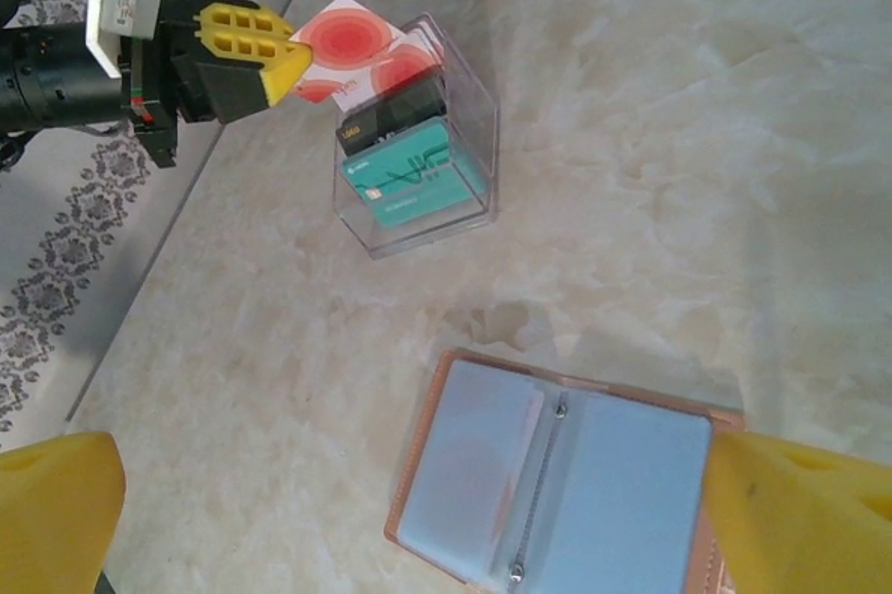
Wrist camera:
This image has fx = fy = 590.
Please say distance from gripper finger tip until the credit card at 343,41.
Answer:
approx. 29.9 cm
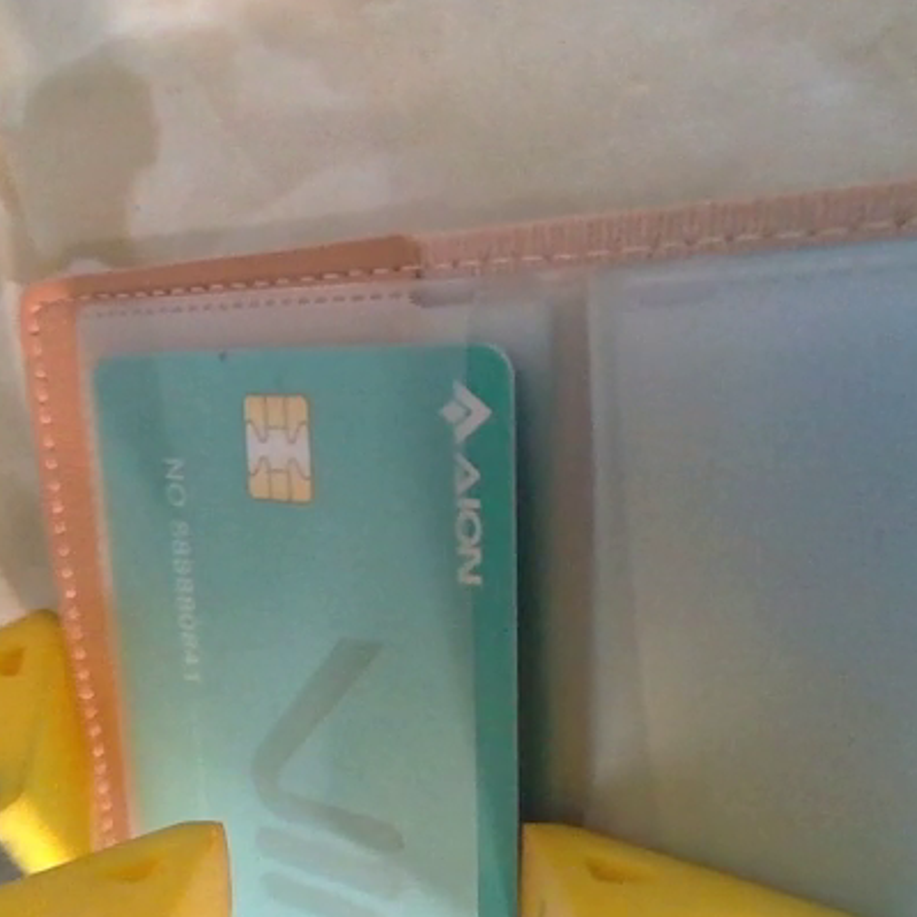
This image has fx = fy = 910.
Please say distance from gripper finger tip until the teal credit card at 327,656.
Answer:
approx. 2.2 cm
